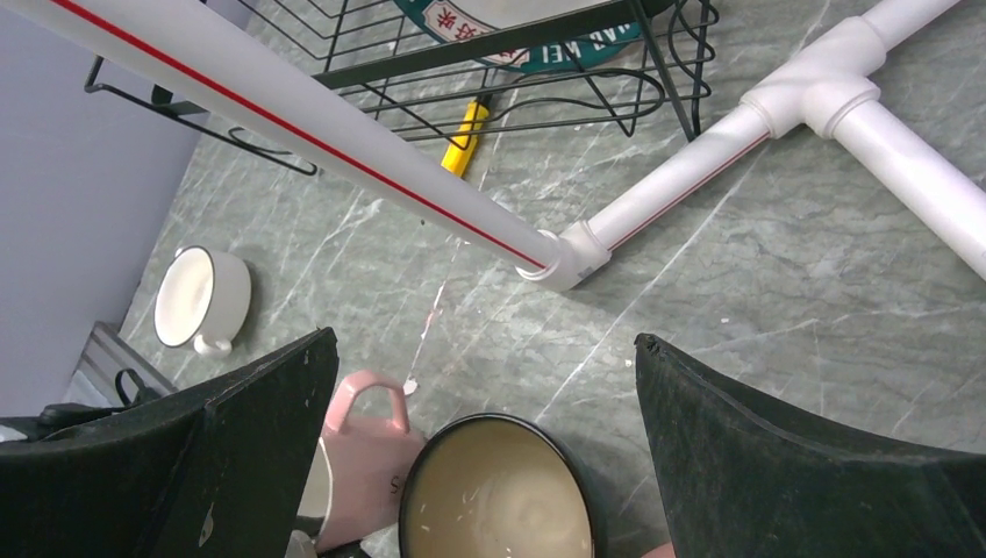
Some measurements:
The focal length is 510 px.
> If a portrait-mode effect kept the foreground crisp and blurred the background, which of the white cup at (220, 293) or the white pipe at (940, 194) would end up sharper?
the white pipe
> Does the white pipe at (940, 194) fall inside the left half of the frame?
no
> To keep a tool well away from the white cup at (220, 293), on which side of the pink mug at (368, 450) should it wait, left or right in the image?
right
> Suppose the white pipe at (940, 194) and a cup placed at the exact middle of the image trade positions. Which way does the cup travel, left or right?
right
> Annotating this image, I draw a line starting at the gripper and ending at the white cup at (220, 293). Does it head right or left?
left
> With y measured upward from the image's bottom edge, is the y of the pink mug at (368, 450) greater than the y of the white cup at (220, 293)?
no
